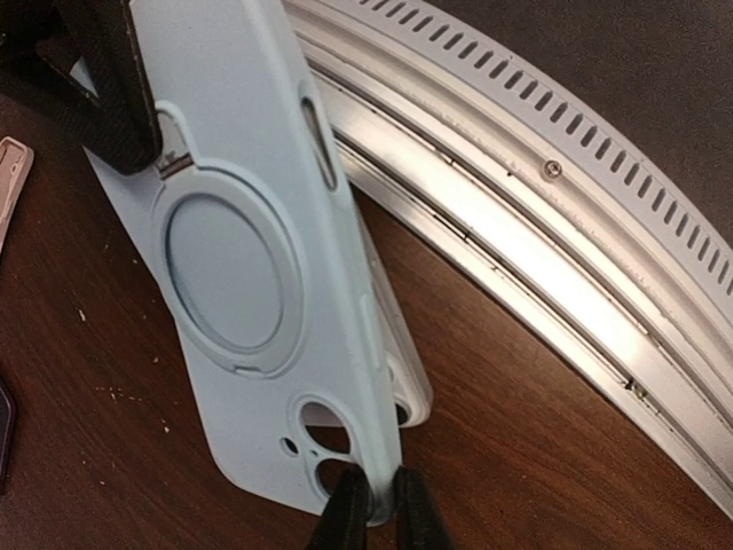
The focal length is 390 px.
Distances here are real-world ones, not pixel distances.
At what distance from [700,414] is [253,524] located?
284 mm

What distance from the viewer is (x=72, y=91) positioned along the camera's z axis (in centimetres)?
6.8

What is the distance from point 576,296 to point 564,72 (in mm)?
136

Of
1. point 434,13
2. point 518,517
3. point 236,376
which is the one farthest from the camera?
point 434,13

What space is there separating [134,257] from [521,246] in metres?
0.233

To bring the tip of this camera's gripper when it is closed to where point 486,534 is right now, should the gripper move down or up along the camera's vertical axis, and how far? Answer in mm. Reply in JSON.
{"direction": "down", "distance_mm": 88}

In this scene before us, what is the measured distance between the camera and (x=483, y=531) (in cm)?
18.3

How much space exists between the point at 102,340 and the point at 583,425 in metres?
0.304

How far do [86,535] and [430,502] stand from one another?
32.9cm

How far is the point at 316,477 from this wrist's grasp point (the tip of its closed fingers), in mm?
21

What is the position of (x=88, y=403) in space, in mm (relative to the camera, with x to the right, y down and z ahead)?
(-206, 84, 214)

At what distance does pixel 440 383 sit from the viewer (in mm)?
192

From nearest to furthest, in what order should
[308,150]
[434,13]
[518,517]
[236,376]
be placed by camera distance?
[308,150]
[236,376]
[518,517]
[434,13]

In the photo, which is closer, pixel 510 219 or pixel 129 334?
pixel 510 219

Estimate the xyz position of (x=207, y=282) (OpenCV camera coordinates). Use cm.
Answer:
(-4.3, -0.1, 9.1)

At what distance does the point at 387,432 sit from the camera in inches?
3.35

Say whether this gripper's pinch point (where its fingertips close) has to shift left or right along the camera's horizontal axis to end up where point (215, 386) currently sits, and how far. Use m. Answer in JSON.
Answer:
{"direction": "left", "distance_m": 0.050}

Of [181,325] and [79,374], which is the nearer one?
[181,325]

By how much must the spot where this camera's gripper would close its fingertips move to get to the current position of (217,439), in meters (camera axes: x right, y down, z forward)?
(-0.057, 0.001, 0.027)

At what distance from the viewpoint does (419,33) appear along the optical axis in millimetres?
203

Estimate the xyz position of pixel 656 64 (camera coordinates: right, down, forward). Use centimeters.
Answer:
(19.0, -15.0, 18.4)

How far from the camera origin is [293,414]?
3.69 inches

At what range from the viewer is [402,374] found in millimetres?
111

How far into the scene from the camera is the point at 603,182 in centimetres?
18.6

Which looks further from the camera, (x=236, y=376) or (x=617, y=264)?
(x=617, y=264)

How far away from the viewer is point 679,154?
18.1 centimetres
